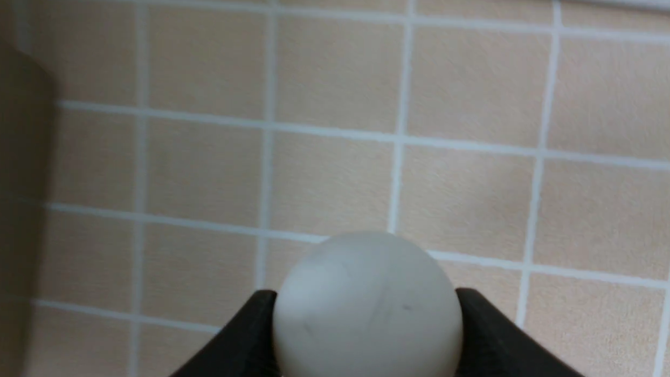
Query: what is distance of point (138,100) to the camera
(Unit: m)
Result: 0.173 m.
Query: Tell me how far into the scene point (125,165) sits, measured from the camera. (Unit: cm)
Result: 17.6 cm.
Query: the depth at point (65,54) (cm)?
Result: 17.5 cm.
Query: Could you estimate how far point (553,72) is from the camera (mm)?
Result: 153 mm.
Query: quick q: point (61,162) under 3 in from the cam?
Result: No.
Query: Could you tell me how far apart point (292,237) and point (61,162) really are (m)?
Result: 0.088 m.
